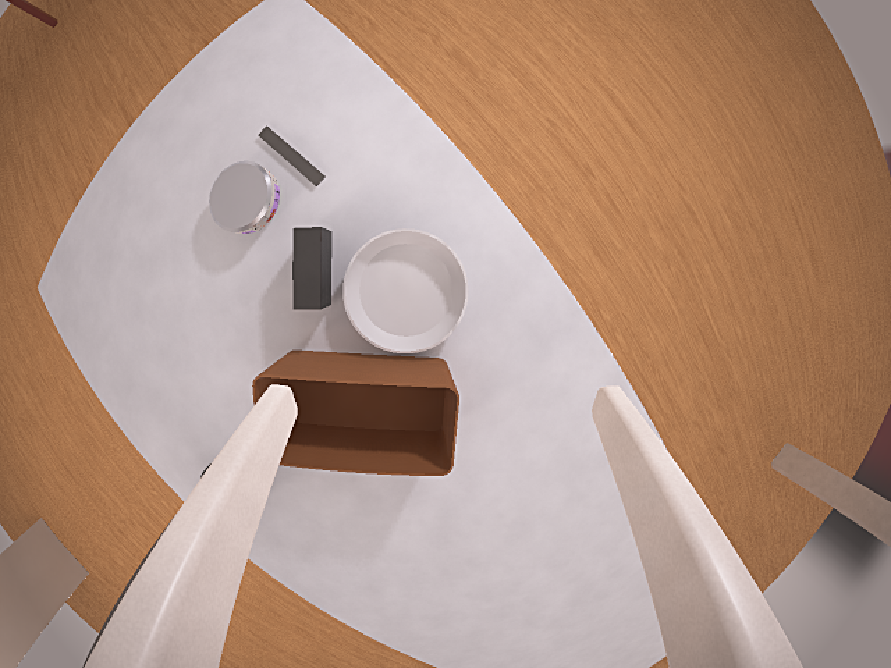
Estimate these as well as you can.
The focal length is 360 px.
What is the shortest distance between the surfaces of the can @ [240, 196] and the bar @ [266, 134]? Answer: 0.023 m
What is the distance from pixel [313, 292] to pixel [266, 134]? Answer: 0.218 m
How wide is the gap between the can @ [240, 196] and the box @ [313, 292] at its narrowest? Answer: 0.047 m
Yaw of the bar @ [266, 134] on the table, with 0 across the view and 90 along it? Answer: 43 degrees
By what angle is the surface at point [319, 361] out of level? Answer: 90 degrees
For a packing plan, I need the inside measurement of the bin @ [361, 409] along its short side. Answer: 0.095 m
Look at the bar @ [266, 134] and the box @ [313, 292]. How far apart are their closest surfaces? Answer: 0.055 m
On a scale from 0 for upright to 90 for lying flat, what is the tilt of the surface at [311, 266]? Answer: 90 degrees
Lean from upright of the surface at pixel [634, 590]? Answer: 90 degrees
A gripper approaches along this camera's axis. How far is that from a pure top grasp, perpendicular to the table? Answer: 12 degrees
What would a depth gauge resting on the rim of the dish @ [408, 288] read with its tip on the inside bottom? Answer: 0.023 m
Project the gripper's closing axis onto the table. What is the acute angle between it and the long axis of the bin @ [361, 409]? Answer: 4 degrees
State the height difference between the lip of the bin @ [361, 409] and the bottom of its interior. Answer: 0.103 m
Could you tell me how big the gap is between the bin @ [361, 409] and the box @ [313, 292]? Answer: 0.056 m
